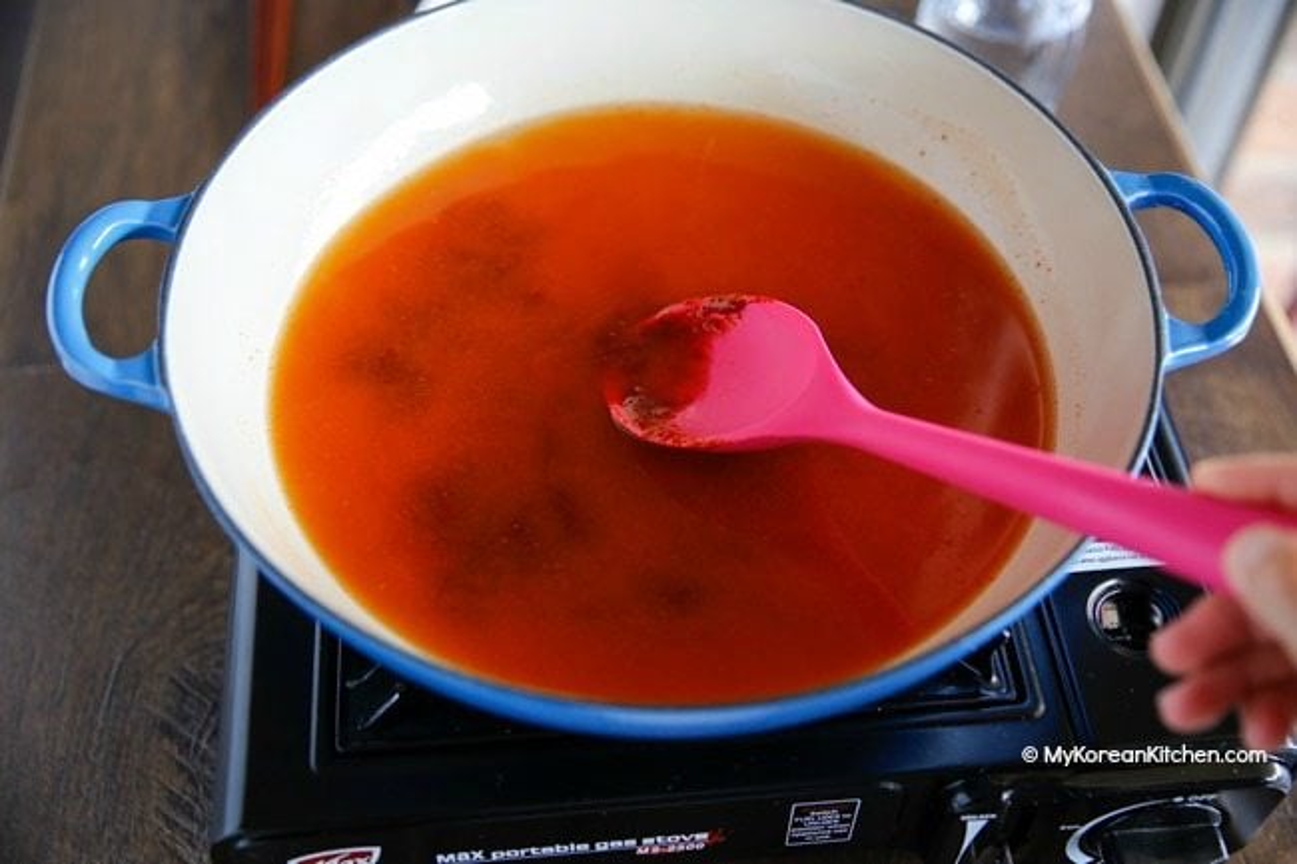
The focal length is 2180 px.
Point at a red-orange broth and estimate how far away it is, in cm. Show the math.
Position in the image: (589, 507)
Endpoints: (272, 412), (1050, 412)
Size in the image = 1050 - 272 = 778 px
Real size ~ 25.3 cm
Depth = focal length * real size / size in the image = 2180 * 25.3 / 778 = 70.9 cm
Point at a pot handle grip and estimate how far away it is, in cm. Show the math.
Position in the image: (74, 296)
Endpoints: (98, 392), (116, 202)
Size in the image = sqrt((116 - 98)**2 + (392 - 202)**2) = 191 px
Real size ~ 5.6 cm
Depth = focal length * real size / size in the image = 2180 * 5.6 / 191 = 63.9 cm
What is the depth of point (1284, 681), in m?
0.600
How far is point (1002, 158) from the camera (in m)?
0.751
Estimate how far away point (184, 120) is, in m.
0.901
